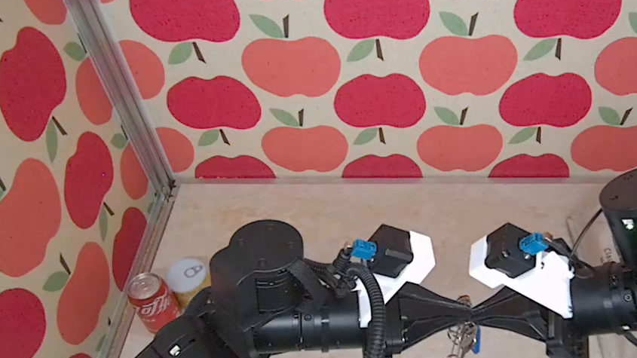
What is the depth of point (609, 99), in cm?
112.2
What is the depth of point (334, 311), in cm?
47.8
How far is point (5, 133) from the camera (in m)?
0.78
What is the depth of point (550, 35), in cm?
103.1
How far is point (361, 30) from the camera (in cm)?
102.3
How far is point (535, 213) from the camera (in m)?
1.19
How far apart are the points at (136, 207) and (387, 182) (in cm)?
55.0
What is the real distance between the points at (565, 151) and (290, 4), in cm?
65.1
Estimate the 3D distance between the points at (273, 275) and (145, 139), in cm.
91.0
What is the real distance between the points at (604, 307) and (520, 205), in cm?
79.0
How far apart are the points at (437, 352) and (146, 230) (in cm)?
93.0
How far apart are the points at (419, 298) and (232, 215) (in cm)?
78.9
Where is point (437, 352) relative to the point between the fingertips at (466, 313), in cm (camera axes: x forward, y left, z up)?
0.0, 2.7, -3.7
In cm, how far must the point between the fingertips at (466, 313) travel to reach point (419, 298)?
5.5
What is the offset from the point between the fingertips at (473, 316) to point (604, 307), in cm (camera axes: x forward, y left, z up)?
-9.7, -9.0, 2.2
